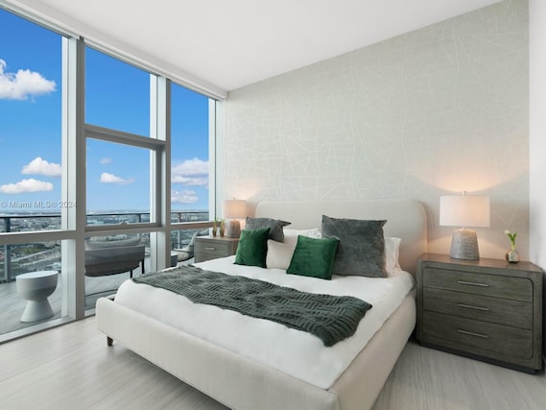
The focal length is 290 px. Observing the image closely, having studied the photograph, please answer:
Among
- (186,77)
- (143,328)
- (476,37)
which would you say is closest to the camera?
(143,328)

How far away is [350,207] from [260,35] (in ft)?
6.75

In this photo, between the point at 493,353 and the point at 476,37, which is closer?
the point at 493,353

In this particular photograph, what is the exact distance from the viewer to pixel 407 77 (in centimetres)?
302

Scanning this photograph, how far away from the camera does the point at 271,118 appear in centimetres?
397

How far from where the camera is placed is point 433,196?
289cm

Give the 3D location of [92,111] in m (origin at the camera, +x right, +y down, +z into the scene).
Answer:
(-1.93, -0.99, 3.00)

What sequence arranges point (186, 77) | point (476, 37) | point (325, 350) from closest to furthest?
1. point (325, 350)
2. point (476, 37)
3. point (186, 77)

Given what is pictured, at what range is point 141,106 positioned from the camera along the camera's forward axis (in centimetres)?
357

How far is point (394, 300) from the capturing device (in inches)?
82.1

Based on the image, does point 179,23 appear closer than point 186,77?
Yes

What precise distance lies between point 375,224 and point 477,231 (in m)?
0.93

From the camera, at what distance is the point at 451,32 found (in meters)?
2.80

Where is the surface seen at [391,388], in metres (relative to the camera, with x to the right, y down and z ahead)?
(0.74, 1.14, 1.83)

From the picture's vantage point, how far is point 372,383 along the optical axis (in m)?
1.46

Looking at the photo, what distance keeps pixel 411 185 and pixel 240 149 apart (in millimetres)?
2371

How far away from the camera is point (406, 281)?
248 cm

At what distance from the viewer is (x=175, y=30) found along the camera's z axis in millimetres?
2893

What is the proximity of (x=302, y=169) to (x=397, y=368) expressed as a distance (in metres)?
2.32

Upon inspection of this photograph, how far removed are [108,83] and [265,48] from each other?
1.83 m

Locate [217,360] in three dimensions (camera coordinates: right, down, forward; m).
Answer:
(-0.29, 0.80, 1.47)

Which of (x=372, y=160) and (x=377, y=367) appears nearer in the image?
(x=377, y=367)

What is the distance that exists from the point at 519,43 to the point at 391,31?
1.07m
